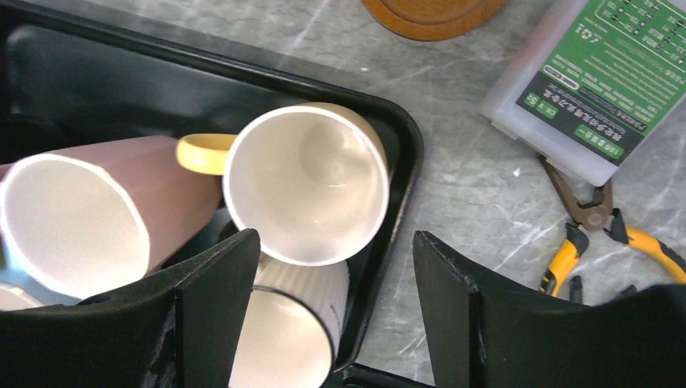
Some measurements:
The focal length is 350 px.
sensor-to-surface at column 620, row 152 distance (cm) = 20.6
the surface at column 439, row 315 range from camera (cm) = 10.3
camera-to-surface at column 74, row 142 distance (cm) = 28.7
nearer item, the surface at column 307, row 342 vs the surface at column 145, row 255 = surface at column 145, row 255
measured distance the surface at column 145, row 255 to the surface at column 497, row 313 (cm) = 17.7
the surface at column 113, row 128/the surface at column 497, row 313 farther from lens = surface at column 113, row 128
